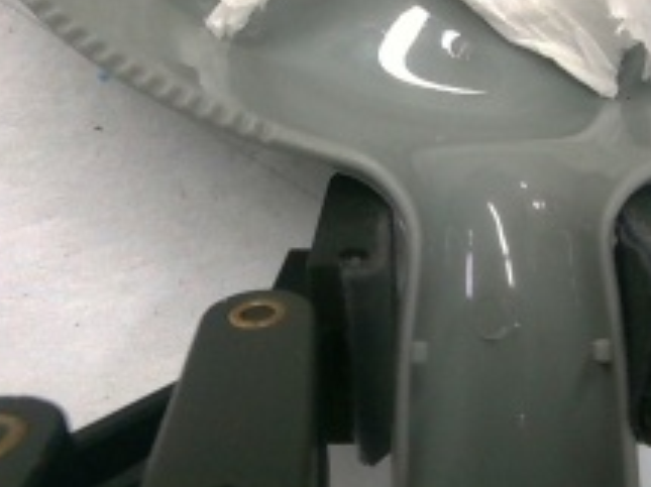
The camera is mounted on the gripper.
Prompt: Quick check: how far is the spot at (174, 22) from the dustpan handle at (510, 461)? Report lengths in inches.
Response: Straight line: 3.1 inches.

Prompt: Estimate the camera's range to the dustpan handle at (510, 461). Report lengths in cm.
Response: The camera is 7.5 centimetres from the dustpan handle at (510, 461).

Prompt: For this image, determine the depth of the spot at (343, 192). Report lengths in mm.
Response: Estimated at 93 millimetres.

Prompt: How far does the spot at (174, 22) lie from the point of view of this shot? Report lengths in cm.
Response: Around 10.3 centimetres.

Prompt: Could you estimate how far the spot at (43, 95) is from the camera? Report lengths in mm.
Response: The camera is 122 millimetres from the spot at (43, 95).

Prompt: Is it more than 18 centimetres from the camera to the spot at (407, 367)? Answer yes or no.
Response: no

